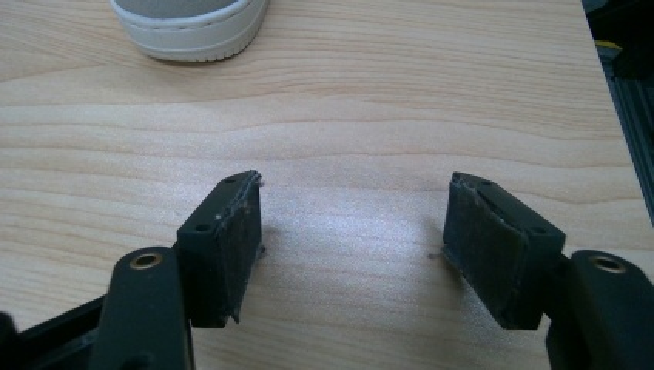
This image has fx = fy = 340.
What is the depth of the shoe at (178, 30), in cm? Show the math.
Actual span ≈ 5.0 cm
Edges: (127, 30), (255, 30)
Apparent span = 255 − 127 = 128 px
Distance from the camera = focal length × actual span / apparent span = 340 × 5.0 / 128 = 13.3 cm
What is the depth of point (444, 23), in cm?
16.0
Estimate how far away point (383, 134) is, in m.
0.128
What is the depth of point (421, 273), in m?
0.103
